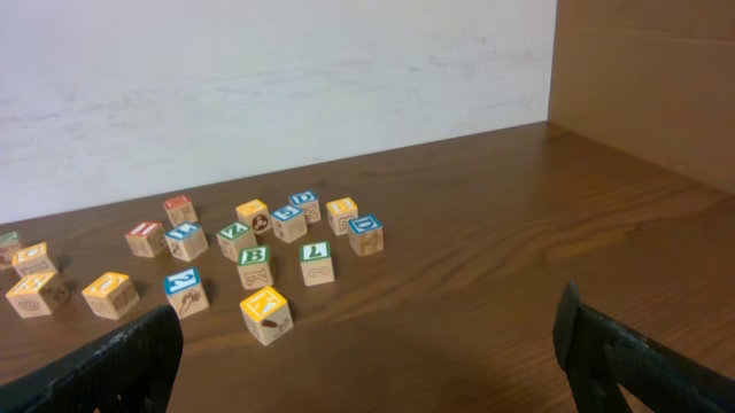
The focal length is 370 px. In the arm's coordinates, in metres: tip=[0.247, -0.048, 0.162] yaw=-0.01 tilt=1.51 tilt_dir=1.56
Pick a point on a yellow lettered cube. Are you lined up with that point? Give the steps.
Yellow lettered cube: pixel (110, 294)
Going straight down, the gripper lands: below the picture
Gap right in the picture ~ -0.248 m
Gap up in the picture ~ 0.192 m
Picture right, in the arm's axes = (cos(yaw), sin(yaw)) = (cos(-0.01), sin(-0.01)) = (1.000, -0.010)
Picture up, in the arm's axes = (-sin(yaw), cos(yaw)) = (0.010, 1.000)
Move = gap right * picture right + gap up * picture up = -0.248 * (1.000, -0.010) + 0.192 * (0.010, 1.000) = (-0.246, 0.194) m
Target = tip + move = (0.247, -0.048) + (-0.246, 0.194) = (0.001, 0.146) m
Distance to move = sqrt((-0.246)**2 + 0.194**2) = 0.313 m
Lined up (within 0.02 m)? 0.313 >= 0.02, so no
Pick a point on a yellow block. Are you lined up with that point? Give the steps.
Yellow block: pixel (267, 299)
Going straight down, the gripper lands: below the picture
Gap right in the picture ~ -0.097 m
Gap up in the picture ~ 0.170 m
Picture right, in the arm's axes = (cos(yaw), sin(yaw)) = (cos(-0.01), sin(-0.01)) = (1.000, -0.010)
Picture up, in the arm's axes = (-sin(yaw), cos(yaw)) = (0.010, 1.000)
Move = gap right * picture right + gap up * picture up = -0.097 * (1.000, -0.010) + 0.170 * (0.010, 1.000) = (-0.095, 0.171) m
Target = tip + move = (0.247, -0.048) + (-0.095, 0.171) = (0.152, 0.123) m
Distance to move = sqrt((-0.095)**2 + 0.171**2) = 0.196 m
Lined up (within 0.02 m)? 0.196 >= 0.02, so no
